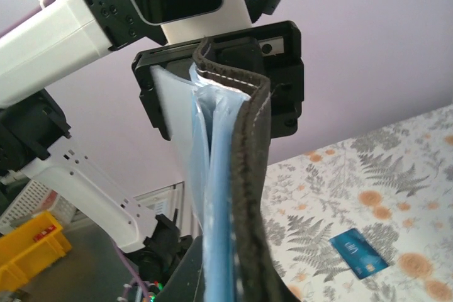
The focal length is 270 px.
**Question:** To look directly at the blue card @ (x=360, y=255), should a person sharing the camera's viewpoint turn right or left?
**Answer:** right

**Question:** To describe the blue card @ (x=360, y=255) compared to the yellow bin @ (x=21, y=243) in real life, which word is accurate, bigger or smaller?
**Answer:** smaller

**Question:** If each were laid down on its own shelf, which would need the shorter shelf, the yellow bin @ (x=21, y=243) or the blue card @ (x=360, y=255)?
**Answer:** the blue card

